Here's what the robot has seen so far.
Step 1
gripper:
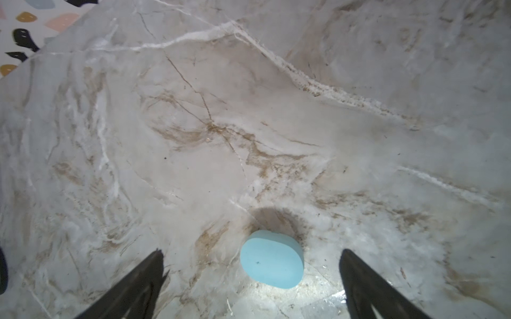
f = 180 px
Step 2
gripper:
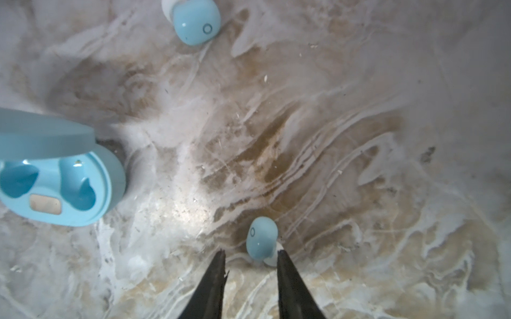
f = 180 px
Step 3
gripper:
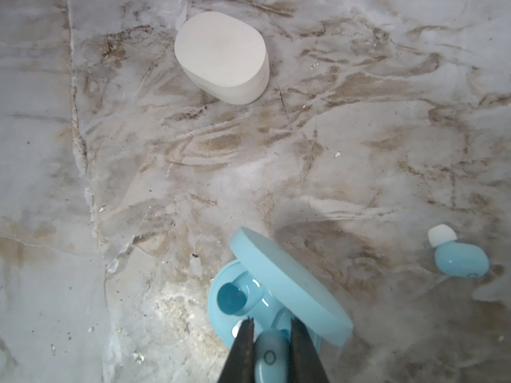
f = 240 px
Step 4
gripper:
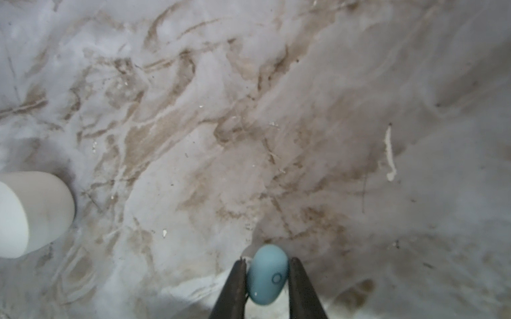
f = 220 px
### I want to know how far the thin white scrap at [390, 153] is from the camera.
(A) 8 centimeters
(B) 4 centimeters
A

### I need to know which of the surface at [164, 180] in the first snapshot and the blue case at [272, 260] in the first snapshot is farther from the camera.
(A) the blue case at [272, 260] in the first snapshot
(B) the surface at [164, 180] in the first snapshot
B

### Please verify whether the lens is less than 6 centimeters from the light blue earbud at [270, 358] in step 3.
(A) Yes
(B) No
B

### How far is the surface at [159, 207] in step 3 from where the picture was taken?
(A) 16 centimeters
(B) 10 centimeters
A

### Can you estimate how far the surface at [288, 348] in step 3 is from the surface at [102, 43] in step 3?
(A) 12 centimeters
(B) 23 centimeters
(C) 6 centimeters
B

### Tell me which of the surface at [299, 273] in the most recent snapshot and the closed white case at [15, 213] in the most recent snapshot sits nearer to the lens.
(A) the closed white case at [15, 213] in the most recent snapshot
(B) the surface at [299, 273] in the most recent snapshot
B

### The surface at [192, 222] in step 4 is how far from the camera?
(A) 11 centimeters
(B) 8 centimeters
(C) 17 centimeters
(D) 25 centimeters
A

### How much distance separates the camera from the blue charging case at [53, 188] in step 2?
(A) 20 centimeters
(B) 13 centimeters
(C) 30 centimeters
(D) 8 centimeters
D

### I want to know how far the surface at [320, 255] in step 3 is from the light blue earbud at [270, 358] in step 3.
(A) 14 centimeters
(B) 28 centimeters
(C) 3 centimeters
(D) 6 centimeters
D

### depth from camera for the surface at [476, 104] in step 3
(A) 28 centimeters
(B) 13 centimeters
B

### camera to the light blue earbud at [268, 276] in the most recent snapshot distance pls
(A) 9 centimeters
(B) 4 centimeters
A

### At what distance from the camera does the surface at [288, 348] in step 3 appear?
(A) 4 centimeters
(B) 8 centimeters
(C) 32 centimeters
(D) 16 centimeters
B

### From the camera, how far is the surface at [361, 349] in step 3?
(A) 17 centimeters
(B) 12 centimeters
B

